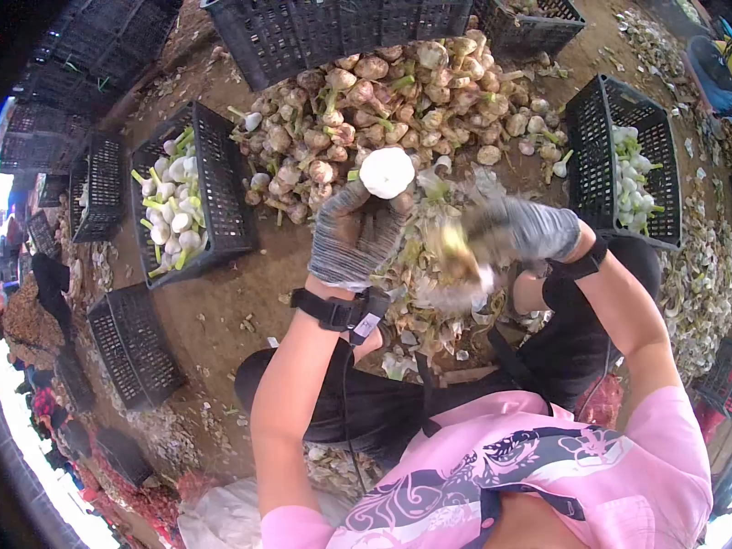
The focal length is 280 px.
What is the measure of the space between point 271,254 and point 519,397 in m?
0.70

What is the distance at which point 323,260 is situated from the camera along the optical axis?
27.8cm

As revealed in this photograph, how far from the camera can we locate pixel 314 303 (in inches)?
11.42

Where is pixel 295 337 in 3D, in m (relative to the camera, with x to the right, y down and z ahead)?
(-0.075, 0.065, 0.284)

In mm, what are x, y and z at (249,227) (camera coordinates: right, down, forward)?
(-334, -134, 744)

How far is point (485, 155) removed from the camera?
62.6 cm

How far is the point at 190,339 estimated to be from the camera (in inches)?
33.85

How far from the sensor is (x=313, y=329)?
0.942ft

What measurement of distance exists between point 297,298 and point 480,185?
23.41 inches

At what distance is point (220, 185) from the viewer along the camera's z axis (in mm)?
644

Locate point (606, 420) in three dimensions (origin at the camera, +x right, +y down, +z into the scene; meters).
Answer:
(0.618, 0.388, 0.453)

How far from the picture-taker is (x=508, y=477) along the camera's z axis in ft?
0.61

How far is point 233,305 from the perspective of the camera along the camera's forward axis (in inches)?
31.73

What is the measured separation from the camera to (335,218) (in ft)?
0.85
